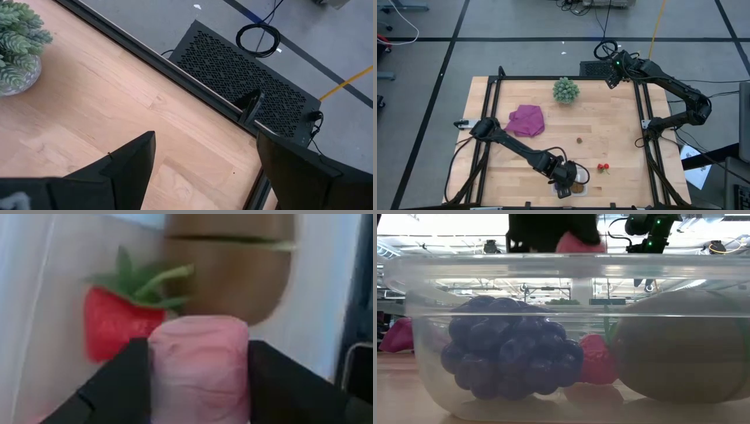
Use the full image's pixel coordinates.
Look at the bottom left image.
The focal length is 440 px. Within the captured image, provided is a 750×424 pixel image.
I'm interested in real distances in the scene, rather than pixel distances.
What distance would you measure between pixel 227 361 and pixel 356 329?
0.141 metres

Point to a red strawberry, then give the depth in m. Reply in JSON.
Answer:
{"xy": [123, 315], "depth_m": 0.153}

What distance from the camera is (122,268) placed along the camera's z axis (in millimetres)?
175

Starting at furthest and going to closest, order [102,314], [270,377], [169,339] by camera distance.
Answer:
[102,314], [169,339], [270,377]

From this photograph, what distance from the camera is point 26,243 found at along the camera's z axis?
169mm

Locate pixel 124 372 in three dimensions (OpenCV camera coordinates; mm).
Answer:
(-12, 10, 86)

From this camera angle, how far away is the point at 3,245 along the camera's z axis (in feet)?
0.546

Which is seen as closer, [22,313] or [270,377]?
[270,377]

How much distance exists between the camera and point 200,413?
10.6 centimetres

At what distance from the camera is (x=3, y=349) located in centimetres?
16.9

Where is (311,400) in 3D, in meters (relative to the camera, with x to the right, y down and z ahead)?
(0.021, 0.013, 0.075)

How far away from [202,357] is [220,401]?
11 mm

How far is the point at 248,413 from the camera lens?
0.105 meters

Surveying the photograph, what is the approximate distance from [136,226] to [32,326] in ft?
0.195

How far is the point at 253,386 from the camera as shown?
9.9 cm

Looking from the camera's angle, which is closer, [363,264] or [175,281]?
[175,281]

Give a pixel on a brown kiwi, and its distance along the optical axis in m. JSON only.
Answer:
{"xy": [233, 240], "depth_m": 0.157}

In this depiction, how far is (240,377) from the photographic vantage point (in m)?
0.105
